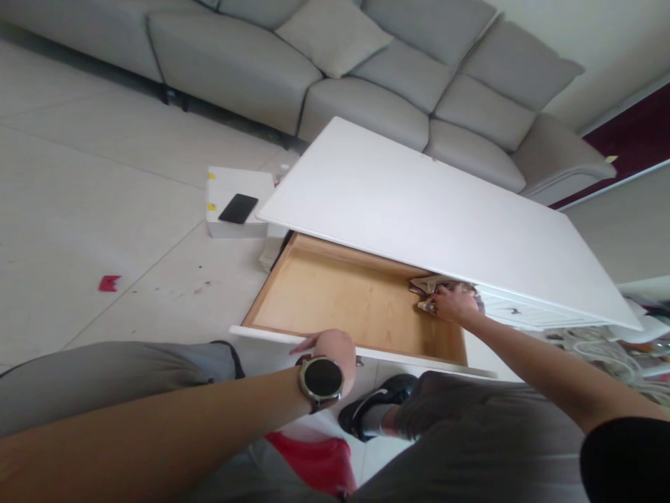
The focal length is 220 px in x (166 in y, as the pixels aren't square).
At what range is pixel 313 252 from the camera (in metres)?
0.58

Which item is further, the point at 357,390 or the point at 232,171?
the point at 232,171

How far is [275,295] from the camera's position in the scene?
1.719 feet

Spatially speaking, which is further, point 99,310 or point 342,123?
point 342,123

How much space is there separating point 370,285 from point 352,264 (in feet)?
0.32

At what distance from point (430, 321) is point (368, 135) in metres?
0.82

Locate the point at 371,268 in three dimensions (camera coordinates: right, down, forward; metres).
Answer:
(0.104, 0.065, 0.604)

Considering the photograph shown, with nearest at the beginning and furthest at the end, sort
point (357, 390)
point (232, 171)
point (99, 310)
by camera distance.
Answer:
point (99, 310)
point (357, 390)
point (232, 171)

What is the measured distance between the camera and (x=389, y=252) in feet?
1.91

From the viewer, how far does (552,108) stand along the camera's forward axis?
1.14 metres

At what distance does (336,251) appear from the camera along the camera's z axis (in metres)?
0.59

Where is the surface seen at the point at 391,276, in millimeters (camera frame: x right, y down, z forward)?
(168, 100, 624)

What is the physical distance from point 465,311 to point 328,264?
35.4cm

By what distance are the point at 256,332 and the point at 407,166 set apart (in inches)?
30.32

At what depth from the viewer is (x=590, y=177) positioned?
0.93m

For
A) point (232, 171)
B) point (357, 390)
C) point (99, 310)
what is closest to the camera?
point (99, 310)

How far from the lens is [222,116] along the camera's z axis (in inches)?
45.16

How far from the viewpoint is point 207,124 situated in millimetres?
1104

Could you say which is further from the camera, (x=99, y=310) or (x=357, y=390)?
(x=357, y=390)

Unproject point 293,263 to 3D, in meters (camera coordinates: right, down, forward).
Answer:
(-0.105, 0.042, 0.569)

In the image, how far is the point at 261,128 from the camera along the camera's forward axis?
1192 millimetres

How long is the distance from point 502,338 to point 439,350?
28.5 centimetres

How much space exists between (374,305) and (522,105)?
1724 millimetres
